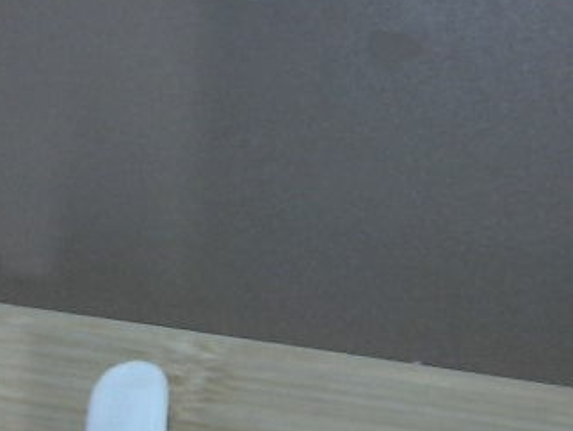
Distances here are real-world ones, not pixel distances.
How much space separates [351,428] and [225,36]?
10.1cm

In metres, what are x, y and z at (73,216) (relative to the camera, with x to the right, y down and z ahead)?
(-0.053, 0.000, 0.210)

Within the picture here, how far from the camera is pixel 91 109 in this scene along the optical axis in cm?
21.2

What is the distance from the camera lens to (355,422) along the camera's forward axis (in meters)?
0.181

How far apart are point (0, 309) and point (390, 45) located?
11.3 centimetres

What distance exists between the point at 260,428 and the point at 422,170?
0.073 meters

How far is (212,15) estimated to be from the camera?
21.1cm

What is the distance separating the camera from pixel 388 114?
0.670 feet

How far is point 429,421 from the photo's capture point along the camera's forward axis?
0.179 meters

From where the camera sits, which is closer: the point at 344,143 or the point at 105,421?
the point at 105,421

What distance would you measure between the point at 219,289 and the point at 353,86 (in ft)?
0.197

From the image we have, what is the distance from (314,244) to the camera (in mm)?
203

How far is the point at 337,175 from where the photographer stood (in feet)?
0.669

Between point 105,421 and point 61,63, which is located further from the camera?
point 61,63

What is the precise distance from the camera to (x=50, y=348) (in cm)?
19.0

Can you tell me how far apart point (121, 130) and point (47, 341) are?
56 mm

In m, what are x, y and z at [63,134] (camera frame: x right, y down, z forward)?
(-0.056, -0.020, 0.212)

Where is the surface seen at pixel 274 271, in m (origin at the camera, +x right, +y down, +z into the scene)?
(-0.003, 0.014, 0.203)

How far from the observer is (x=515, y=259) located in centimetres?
19.7

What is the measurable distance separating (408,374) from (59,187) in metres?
0.099
